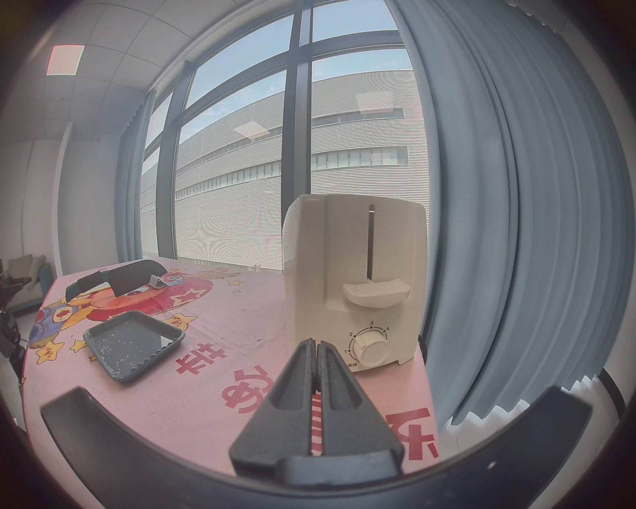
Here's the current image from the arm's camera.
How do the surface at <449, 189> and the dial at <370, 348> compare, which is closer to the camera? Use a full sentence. Of the dial at <370, 348> and the surface at <449, 189>, the one nearer the lens is the dial at <370, 348>.
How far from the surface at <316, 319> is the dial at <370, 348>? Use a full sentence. Taking depth into account, the dial at <370, 348> and the surface at <316, 319> are 4.4cm apart.
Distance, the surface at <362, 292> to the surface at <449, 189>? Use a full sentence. Taking depth into account, the surface at <362, 292> and the surface at <449, 189> are 46.2cm apart.
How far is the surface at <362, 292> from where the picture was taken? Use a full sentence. From the lens, the surface at <362, 292> is about 10.9cm away.
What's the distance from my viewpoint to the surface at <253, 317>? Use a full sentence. From the lens, the surface at <253, 317> is about 23.3cm away.
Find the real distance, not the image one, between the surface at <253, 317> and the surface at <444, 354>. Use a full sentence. In the real scene, the surface at <253, 317> and the surface at <444, 354> are separated by 52.7cm, point to point.
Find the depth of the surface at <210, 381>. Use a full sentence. The z-distance from the camera to the surface at <210, 381> is 11.3cm.
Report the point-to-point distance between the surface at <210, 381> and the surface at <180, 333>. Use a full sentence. The 3D distance between the surface at <210, 381> and the surface at <180, 333> comes to 7.8cm.
